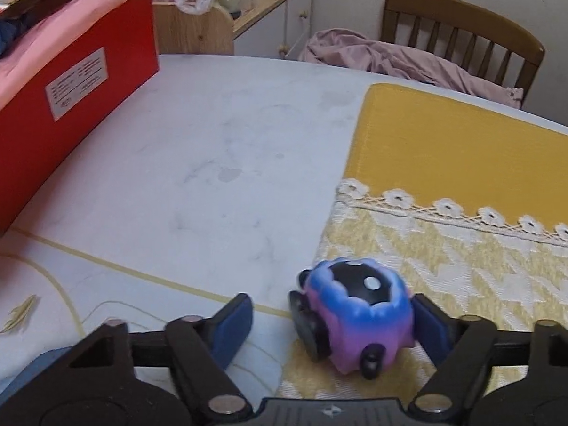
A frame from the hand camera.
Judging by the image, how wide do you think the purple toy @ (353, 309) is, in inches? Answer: That'd be about 1.9in.
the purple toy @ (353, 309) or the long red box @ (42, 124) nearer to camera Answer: The purple toy is closest.
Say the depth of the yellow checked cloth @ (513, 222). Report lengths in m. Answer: About 0.235m.
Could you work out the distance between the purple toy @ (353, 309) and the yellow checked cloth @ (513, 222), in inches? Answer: My estimate is 6.7in.
